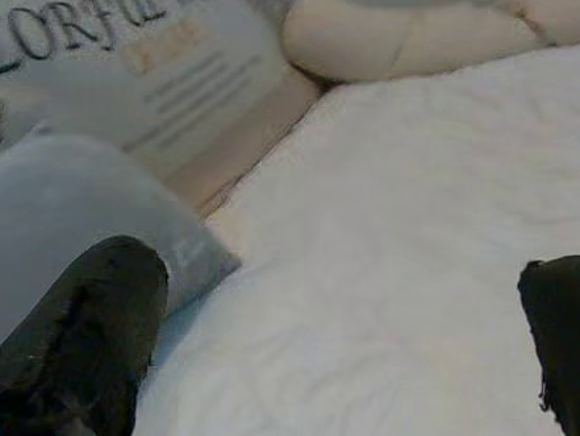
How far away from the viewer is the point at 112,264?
91mm

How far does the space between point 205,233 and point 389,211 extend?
0.676 feet

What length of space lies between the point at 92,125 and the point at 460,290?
437 millimetres

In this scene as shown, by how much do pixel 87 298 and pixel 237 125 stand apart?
2.526ft

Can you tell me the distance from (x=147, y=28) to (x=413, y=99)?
441mm

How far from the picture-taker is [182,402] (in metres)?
0.411

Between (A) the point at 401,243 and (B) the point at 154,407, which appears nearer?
(B) the point at 154,407

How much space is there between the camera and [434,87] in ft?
3.039

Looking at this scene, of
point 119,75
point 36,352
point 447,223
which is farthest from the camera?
point 119,75

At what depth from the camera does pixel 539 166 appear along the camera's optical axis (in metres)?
0.592

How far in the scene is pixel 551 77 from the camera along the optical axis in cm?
81.8

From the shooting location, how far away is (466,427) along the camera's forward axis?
1.062ft

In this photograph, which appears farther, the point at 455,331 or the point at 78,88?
the point at 78,88

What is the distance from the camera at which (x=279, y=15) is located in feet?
3.550

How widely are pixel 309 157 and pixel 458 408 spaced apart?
52.1cm

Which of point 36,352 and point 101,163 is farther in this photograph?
point 101,163

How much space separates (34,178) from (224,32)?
528mm

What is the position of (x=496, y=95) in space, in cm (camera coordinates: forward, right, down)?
(81.4, 31.8, -18.8)

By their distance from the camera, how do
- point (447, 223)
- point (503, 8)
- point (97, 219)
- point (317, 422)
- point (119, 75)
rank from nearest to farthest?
point (317, 422) → point (97, 219) → point (447, 223) → point (119, 75) → point (503, 8)

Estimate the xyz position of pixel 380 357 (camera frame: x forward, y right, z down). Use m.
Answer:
(0.398, 0.068, 0.105)

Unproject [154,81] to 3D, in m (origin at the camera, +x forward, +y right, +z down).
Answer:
(0.712, -0.179, -0.180)

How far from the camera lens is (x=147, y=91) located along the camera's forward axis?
0.698m

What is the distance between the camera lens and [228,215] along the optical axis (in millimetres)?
703
